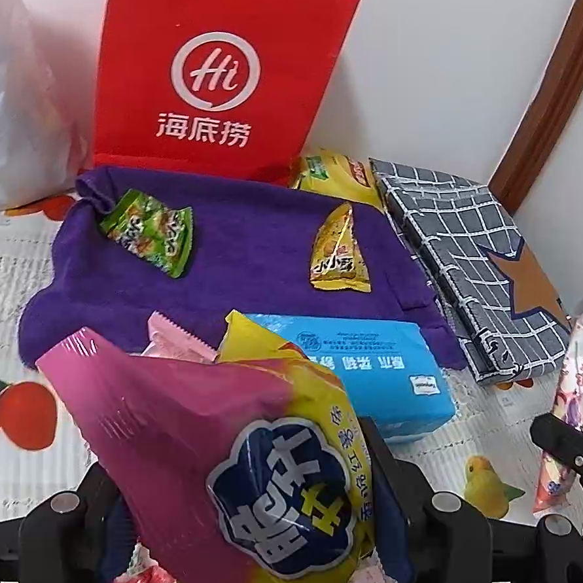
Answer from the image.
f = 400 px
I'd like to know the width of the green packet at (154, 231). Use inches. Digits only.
2.0
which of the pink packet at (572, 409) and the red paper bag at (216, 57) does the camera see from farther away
red paper bag
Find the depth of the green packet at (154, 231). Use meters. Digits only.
0.326
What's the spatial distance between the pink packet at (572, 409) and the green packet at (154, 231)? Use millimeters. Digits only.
326
